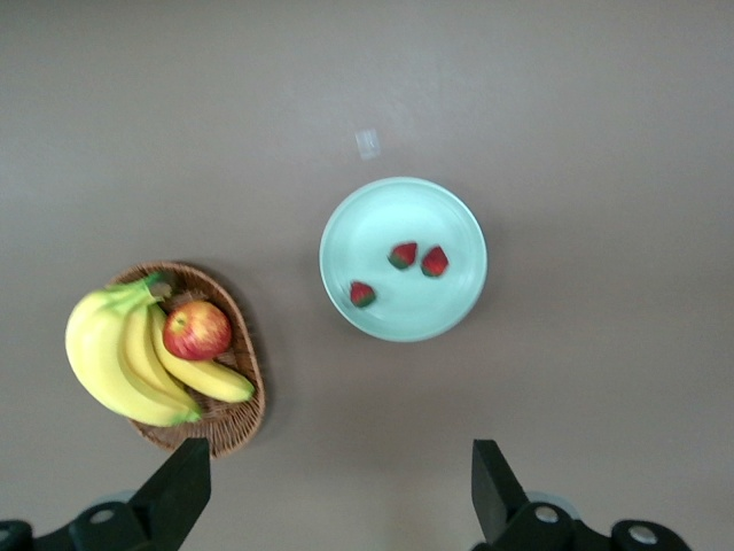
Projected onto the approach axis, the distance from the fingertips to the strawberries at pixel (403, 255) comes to 36.9 centimetres.
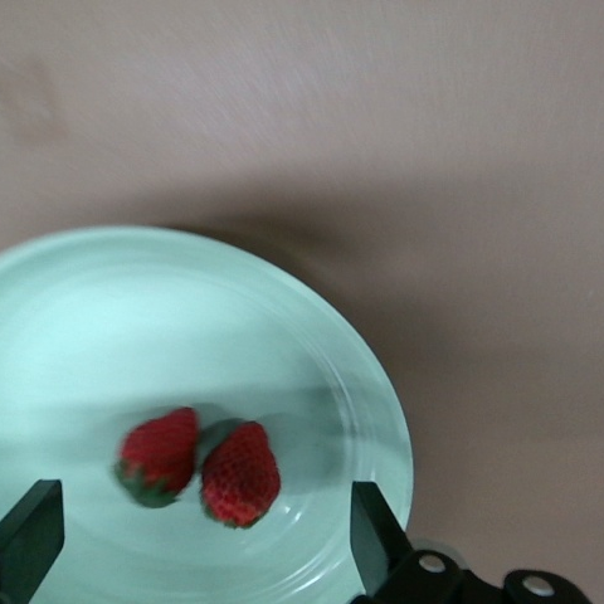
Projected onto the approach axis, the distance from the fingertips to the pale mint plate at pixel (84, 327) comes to 3.1 centimetres.
